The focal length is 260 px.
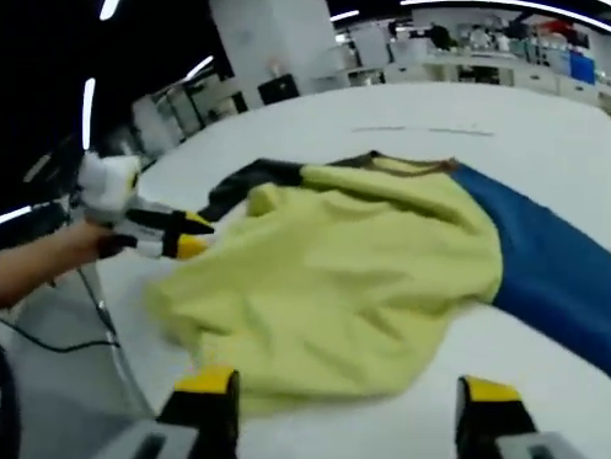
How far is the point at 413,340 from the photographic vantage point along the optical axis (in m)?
0.146

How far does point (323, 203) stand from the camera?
301mm

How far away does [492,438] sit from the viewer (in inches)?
1.61

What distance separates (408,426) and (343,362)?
0.062 meters

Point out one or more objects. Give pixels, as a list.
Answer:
- blue sleeve (590, 295)

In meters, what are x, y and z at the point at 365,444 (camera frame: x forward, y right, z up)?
(0.108, 0.030, -0.123)

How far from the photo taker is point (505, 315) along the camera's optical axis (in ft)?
0.433

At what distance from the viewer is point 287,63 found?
2387 millimetres

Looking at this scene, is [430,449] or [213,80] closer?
[430,449]

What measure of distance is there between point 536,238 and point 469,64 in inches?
90.00

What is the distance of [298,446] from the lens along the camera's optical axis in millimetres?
120

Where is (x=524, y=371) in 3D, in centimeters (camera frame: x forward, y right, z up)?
(9.8, 13.2, -8.5)

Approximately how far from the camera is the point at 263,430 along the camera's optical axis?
13.5 centimetres

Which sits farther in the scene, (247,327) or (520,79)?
(520,79)

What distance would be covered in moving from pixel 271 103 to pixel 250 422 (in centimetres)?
287.6

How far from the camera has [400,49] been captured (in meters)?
1.815

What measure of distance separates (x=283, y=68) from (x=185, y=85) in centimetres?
395.5

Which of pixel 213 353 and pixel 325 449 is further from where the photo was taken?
pixel 213 353
